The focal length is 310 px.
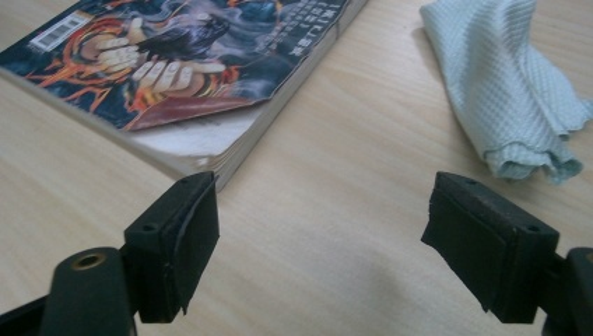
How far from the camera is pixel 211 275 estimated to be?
0.434 feet

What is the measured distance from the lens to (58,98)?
173 millimetres

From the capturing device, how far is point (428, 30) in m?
0.20

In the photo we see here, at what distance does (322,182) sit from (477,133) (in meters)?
0.08

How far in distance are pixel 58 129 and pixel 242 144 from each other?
4.44 inches

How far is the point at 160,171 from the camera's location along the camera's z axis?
0.522 feet

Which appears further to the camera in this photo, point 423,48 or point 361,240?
point 423,48

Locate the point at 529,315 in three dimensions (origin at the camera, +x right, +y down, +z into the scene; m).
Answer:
(0.050, 0.032, 0.065)

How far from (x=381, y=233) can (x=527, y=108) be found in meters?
0.09

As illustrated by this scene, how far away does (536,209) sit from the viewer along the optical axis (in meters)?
0.14

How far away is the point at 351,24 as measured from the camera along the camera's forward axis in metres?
0.21

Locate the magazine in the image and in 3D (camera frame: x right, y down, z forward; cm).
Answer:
[189, 63], at (-6.5, -6.4, 18.5)

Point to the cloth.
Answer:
(504,91)

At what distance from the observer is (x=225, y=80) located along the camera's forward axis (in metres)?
0.18

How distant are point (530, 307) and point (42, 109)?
244mm

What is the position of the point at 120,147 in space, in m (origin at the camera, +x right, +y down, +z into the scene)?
(-0.097, -0.011, 0.167)

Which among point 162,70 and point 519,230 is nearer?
point 519,230

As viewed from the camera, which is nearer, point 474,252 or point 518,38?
point 474,252

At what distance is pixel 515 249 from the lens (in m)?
0.06
